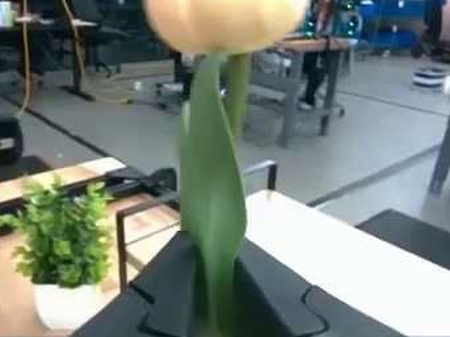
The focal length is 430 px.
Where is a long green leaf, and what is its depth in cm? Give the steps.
Pixel: (213, 207)
Edge pixels: (192, 236), (244, 235)
Size in pixels = √((244 - 192)² + (236 - 235)²) = 52 px
True size ≈ 1.2 cm
Distance from the camera = focal length × true size / size in pixels = 430 × 1.2 / 52 = 9.9 cm
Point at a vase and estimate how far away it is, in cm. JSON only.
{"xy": [67, 306], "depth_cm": 43.2}
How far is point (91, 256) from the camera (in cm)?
41.6
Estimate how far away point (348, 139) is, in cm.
339.3
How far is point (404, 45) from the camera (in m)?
5.535
